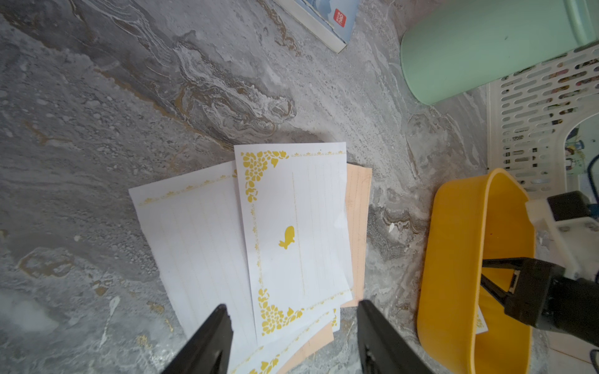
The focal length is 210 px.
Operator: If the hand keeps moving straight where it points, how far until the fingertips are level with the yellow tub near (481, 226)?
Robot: 11.8cm
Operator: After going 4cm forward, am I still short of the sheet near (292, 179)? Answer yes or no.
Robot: yes
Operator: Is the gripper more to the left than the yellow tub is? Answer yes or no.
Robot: yes
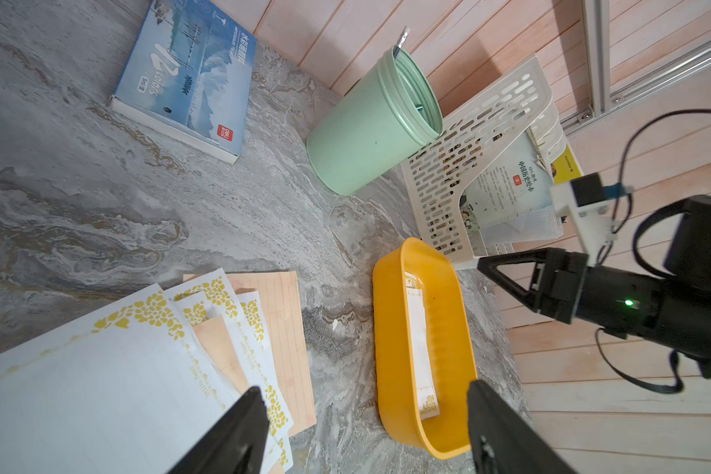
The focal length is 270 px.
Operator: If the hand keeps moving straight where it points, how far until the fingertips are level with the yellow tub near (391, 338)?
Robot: 16.4cm
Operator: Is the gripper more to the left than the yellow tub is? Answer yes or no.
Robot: yes
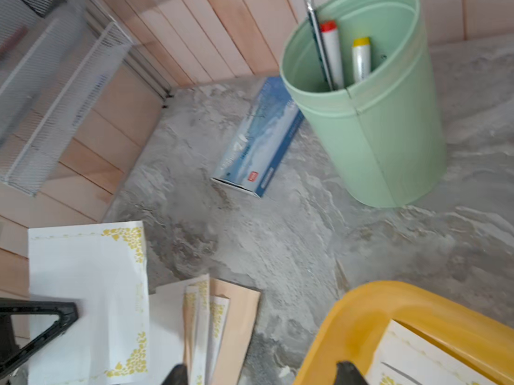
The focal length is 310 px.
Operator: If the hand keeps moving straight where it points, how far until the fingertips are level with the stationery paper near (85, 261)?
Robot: 17.0cm
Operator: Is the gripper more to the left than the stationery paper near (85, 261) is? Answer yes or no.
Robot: no
